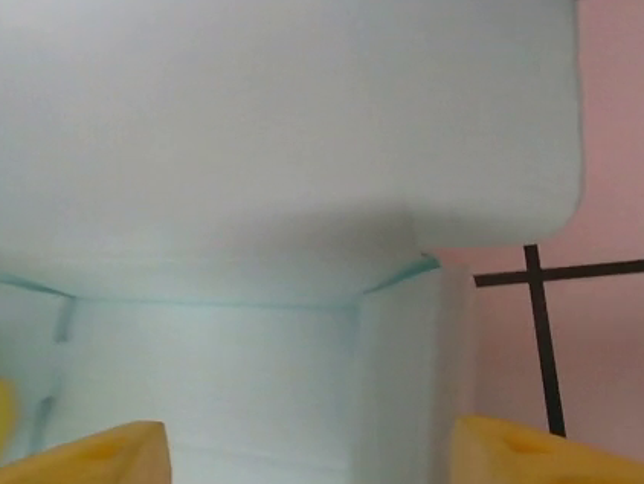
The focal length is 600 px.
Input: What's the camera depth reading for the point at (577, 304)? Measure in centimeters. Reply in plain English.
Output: The point at (577, 304) appears at a camera distance of 17.3 cm.
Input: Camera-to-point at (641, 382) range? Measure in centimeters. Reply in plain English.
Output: The distance between the lens and the point at (641, 382) is 16.1 cm.
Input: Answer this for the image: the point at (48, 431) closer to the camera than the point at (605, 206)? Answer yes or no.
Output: No.
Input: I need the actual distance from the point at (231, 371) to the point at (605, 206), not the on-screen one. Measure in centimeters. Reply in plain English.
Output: A string stretched from the point at (231, 371) to the point at (605, 206) would measure 12.6 cm.
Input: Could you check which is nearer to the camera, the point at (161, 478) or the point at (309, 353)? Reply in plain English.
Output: Looking at the point at (161, 478) and the point at (309, 353), what sits nearer the lens is the point at (161, 478).
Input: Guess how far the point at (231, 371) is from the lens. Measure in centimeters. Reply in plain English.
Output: Seen from the camera, the point at (231, 371) lies at a depth of 19.7 cm.
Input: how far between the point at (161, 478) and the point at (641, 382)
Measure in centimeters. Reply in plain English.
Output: In the real scene, the point at (161, 478) and the point at (641, 382) are separated by 12.9 cm, point to point.
